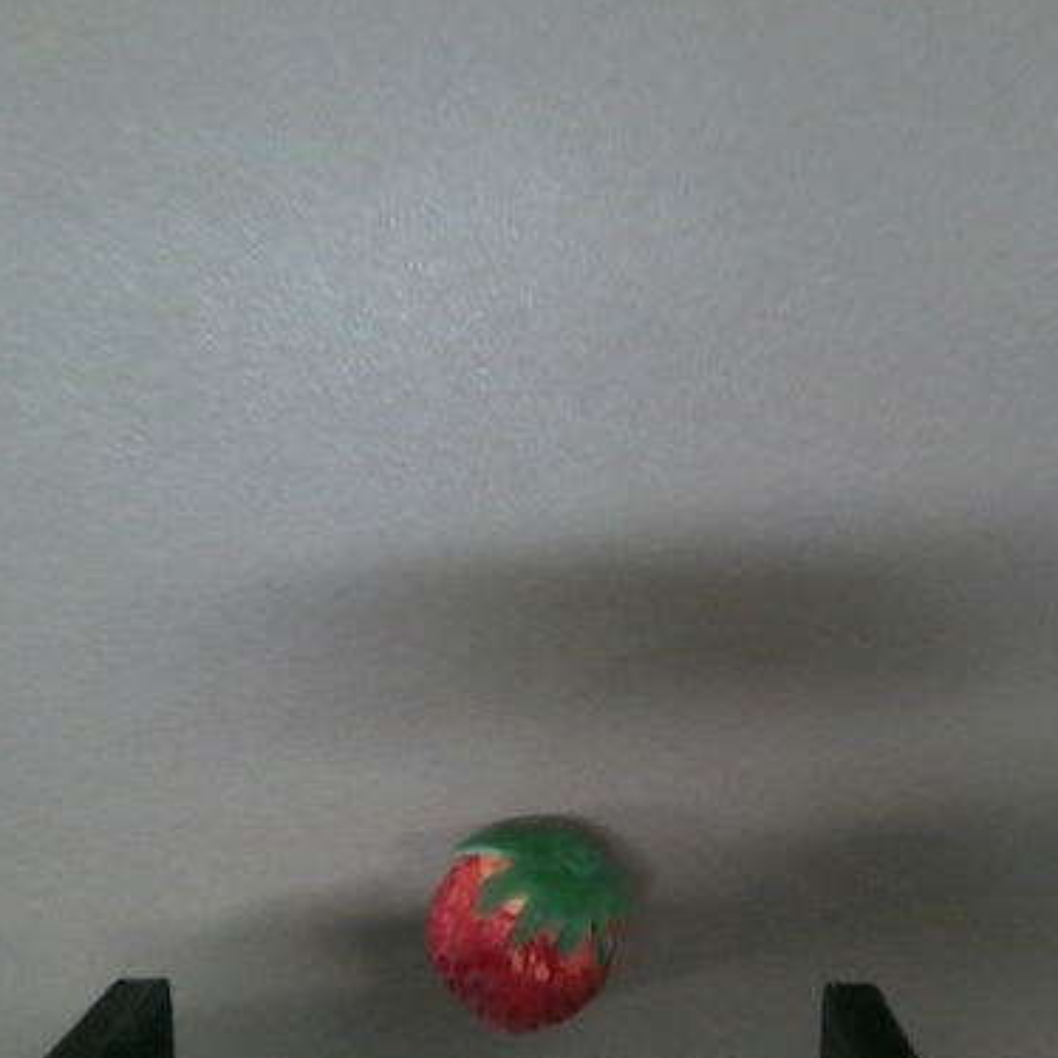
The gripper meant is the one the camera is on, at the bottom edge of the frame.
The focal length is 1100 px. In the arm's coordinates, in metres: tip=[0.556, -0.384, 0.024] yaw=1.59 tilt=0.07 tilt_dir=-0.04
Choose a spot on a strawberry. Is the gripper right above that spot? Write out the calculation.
Strawberry: at (524, 917)
Going straight down, the gripper lands at: (503, 981)
Gap right in the image ≈ 0.004 m
Gap up in the image ≈ 0.009 m
Image right, in the arm's axes = (cos(yaw), sin(yaw)) = (cos(1.59), sin(1.59)) = (-0.019, 1.000)
Image up, in the arm's axes = (-sin(yaw), cos(yaw)) = (-1.000, -0.019)
Move = gap right · image right + gap up · image up = 0.004 · (-0.019, 1.000) + 0.009 · (-1.000, -0.019) = (-0.009, 0.004) m
New position = tip + move = (0.556, -0.384) + (-0.009, 0.004) = (0.547, -0.380) m
Length of the move = √((-0.009)² + 0.004²) = 0.010 m
Lined up (within 0.02 m)? 0.010 < 0.02, so yes
